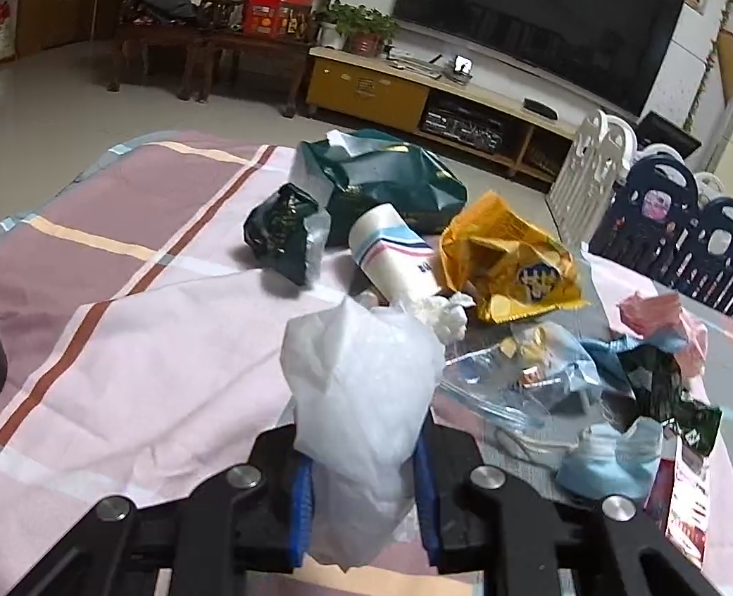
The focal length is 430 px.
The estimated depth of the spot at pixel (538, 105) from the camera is 217.8 cm.
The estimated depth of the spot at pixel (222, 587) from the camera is 4.8 cm.
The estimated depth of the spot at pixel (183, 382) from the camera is 23.1 cm.
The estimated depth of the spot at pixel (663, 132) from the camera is 208.7 cm.
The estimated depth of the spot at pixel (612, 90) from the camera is 212.1 cm.
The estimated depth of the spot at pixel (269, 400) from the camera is 23.0 cm.
